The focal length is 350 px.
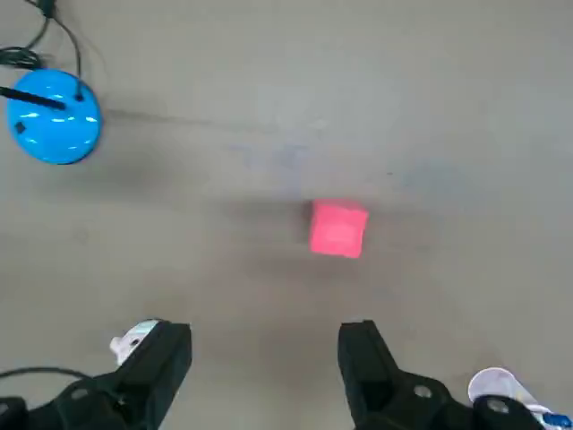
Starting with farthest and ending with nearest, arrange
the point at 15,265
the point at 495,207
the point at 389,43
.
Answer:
1. the point at 15,265
2. the point at 495,207
3. the point at 389,43

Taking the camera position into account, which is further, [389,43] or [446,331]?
[446,331]

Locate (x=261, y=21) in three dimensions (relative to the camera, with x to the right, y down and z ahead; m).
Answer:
(-0.040, -0.285, 0.496)

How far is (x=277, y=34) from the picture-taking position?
19.62 inches

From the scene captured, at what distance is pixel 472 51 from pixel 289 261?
411mm

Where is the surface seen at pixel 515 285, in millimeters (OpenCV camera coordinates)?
(365, 108, 554)

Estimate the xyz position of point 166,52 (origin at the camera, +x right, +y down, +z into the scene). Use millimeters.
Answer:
(-180, -245, 507)

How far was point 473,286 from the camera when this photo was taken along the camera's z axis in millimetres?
556

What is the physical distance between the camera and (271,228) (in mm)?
548

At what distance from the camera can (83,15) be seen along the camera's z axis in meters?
0.502

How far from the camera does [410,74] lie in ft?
1.651

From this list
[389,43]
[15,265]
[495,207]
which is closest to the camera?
[389,43]

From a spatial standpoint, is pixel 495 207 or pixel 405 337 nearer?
pixel 495 207

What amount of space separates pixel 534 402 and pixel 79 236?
2.430ft

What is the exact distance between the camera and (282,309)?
1.874 ft

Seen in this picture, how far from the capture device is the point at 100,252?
1.845ft

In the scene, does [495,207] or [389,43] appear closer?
[389,43]

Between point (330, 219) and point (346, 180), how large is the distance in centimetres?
11.6

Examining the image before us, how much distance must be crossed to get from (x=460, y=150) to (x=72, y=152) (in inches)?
23.24

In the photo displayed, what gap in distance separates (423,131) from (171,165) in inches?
15.20

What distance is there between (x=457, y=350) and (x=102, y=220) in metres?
0.622

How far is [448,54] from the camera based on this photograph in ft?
1.631

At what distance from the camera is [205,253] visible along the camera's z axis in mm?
558
